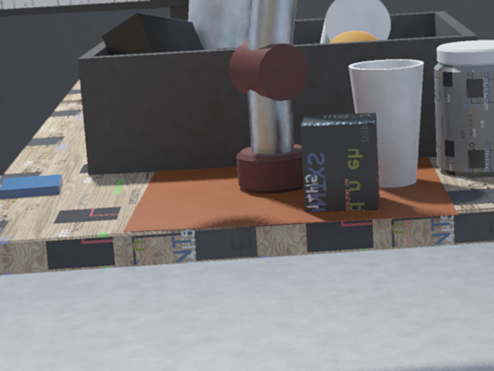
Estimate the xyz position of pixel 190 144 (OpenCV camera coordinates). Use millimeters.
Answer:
(-58, -41, 1296)

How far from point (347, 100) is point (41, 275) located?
9.275 ft

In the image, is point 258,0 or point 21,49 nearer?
point 258,0

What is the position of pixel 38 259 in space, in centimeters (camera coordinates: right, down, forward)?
(-17.4, 6.1, 106.1)

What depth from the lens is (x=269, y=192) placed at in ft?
3.825

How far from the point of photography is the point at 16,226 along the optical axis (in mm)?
1107

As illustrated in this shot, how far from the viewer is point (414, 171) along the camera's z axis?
1169 mm

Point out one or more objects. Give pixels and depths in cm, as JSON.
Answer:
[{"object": "cup", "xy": [392, 114], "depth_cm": 114.1}]

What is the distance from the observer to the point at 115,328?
3420 mm

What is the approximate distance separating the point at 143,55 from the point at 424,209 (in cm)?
35.9

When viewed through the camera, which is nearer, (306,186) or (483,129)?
(306,186)

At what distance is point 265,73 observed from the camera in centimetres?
114.1

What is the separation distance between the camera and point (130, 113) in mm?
1292

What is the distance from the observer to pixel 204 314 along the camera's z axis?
3489mm

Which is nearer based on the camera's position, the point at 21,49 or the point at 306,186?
the point at 306,186

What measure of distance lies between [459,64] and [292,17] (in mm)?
159

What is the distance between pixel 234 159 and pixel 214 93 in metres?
0.070

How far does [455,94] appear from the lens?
3.837 ft
